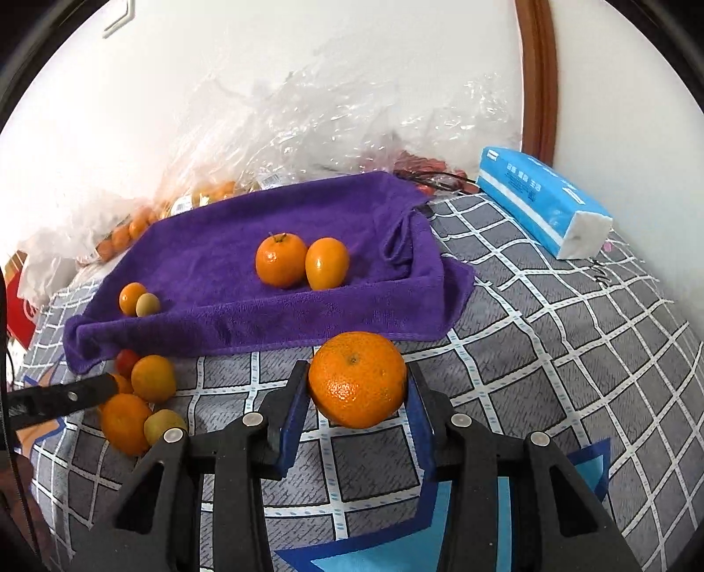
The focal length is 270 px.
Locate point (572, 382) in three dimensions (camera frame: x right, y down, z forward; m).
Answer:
(0.124, 0.048, 0.114)

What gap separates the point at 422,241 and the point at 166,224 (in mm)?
326

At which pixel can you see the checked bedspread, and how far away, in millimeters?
[572,352], 129 millimeters

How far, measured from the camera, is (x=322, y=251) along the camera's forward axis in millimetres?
186

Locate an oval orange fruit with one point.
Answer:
[327,263]

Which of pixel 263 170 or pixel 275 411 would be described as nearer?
pixel 275 411

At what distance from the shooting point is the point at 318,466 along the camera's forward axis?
110 mm

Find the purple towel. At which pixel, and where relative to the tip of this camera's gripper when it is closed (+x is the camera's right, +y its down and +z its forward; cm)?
(264, 317), offset (-5.5, -2.6, 2.3)

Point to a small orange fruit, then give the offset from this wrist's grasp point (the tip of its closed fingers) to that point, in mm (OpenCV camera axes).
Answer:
(132, 298), offset (-209, -37, 58)

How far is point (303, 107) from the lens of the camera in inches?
10.54

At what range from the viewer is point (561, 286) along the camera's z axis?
0.169 meters

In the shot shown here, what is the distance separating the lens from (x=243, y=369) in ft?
0.520

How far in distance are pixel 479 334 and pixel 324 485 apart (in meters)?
0.121

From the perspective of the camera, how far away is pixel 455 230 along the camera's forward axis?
24.8 centimetres

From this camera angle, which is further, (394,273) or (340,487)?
(394,273)

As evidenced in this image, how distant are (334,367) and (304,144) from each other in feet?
0.971

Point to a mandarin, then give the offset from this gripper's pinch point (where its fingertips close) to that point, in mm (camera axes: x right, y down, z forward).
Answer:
(280,260), offset (-56, -65, 58)

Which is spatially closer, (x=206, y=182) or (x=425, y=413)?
(x=425, y=413)

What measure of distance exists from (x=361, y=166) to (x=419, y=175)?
7.7 cm

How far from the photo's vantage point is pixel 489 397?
0.123 meters

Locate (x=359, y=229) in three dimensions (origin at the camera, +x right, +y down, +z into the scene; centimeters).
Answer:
(0.2, -6.8, 26.1)

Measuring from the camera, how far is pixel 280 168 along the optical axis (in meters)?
0.312
